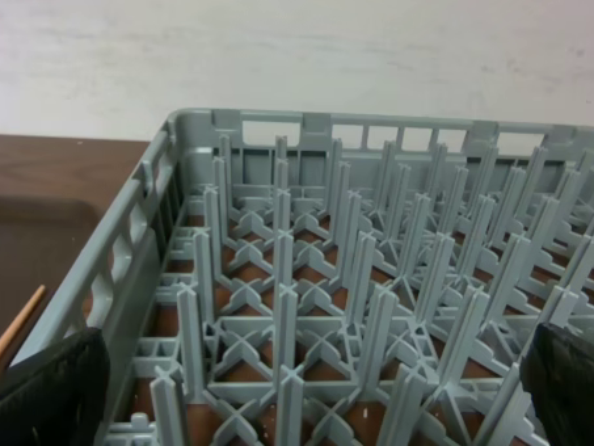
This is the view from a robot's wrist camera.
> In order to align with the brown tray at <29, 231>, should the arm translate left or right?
For the brown tray at <29, 231>, it's left.
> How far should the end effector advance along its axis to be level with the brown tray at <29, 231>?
The brown tray at <29, 231> is 11.2in ahead.
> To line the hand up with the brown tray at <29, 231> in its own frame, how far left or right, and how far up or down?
It's 10.6in left and 4.6in down in the gripper's frame.
